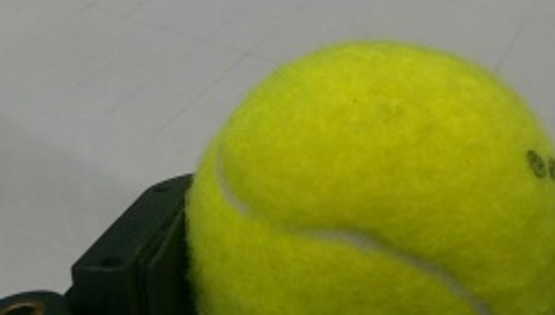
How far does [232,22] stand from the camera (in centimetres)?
29.7

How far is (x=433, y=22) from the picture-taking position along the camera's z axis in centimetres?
27.9

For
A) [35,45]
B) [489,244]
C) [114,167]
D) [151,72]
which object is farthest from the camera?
[35,45]

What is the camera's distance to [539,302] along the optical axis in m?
0.053

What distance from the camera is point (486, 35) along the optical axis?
0.871 ft

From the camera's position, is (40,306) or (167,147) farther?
(167,147)

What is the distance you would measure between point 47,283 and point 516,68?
0.740 feet

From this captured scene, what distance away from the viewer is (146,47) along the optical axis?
28.5cm

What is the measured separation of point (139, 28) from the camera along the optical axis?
11.83 inches

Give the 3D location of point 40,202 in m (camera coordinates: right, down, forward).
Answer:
(-0.093, 0.018, 0.208)

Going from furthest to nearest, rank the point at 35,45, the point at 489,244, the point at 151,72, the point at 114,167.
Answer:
the point at 35,45, the point at 151,72, the point at 114,167, the point at 489,244

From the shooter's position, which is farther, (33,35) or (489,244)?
(33,35)

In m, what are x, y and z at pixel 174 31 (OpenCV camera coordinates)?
(-0.056, -0.070, 0.295)

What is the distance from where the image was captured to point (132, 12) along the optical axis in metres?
0.315

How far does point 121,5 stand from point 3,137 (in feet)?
0.394

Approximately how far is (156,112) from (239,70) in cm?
4.8

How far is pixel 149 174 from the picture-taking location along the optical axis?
213mm

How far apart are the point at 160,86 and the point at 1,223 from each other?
0.095 m

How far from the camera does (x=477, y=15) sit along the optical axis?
0.280 metres

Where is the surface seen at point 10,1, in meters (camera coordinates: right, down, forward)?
(-0.164, -0.096, 0.338)

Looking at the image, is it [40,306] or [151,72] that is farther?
[151,72]

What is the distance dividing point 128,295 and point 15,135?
202 mm

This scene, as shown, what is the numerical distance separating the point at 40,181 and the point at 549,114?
0.221 meters
